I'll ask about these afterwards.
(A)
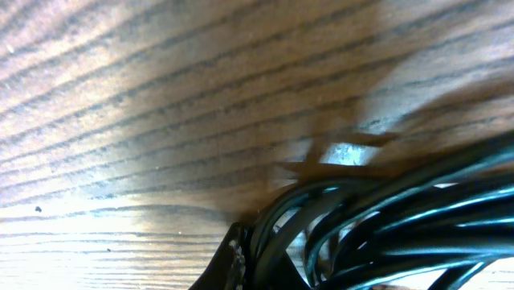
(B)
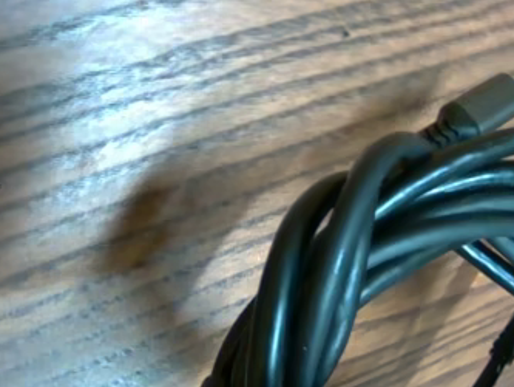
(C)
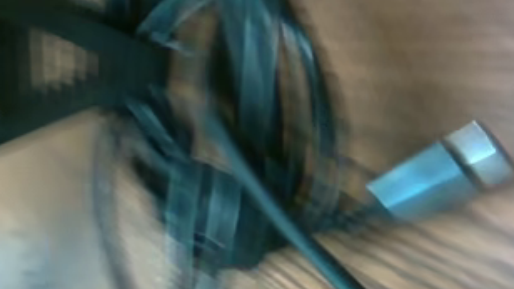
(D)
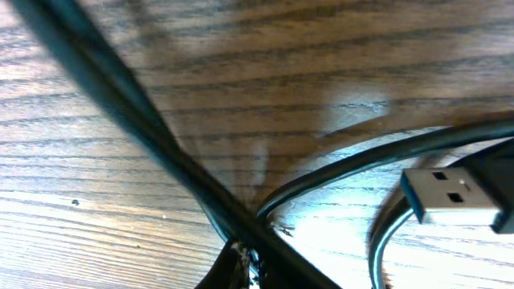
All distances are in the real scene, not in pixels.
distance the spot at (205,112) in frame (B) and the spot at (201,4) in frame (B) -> 2.4 cm
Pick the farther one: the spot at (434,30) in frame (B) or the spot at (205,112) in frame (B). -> the spot at (434,30) in frame (B)
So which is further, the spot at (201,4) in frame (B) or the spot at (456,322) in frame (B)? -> the spot at (456,322) in frame (B)
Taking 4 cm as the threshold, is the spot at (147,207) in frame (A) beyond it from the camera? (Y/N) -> Y
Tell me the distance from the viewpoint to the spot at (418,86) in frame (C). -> 16.5 cm
